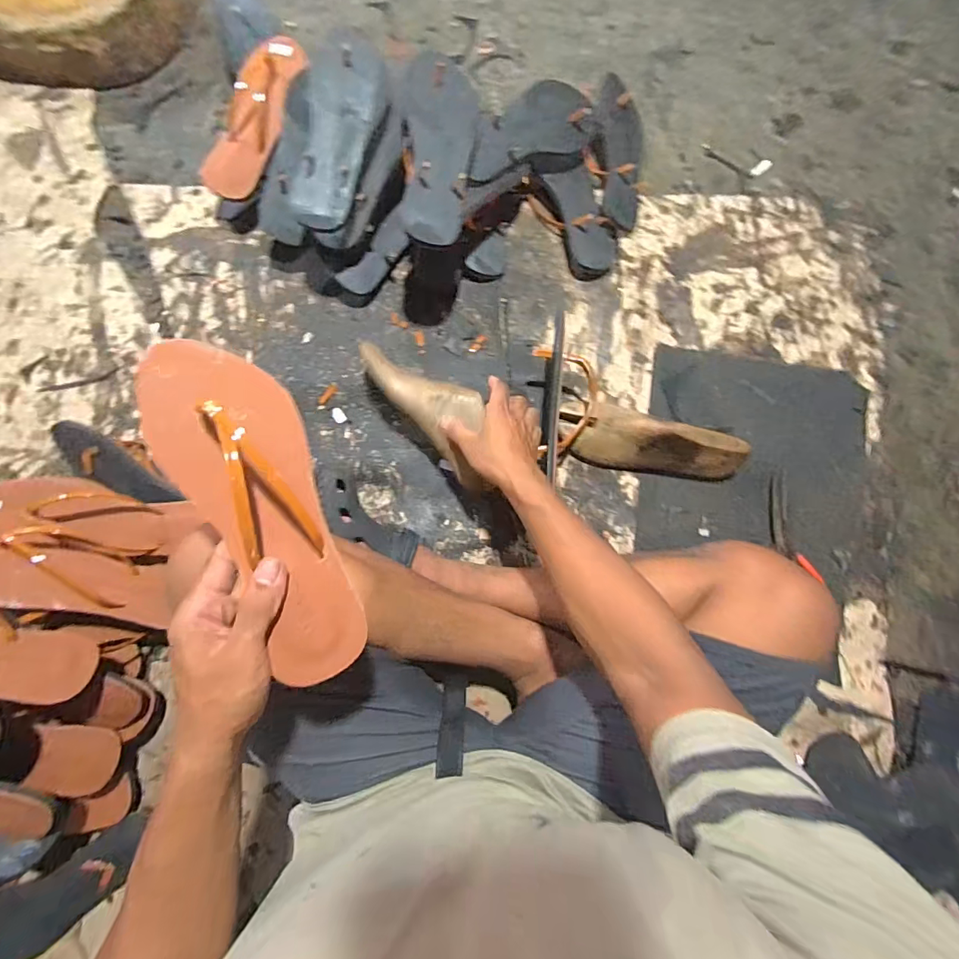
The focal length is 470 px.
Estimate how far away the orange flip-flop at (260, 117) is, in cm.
63.7
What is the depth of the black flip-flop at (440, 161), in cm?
56.2
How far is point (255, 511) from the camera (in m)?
0.314
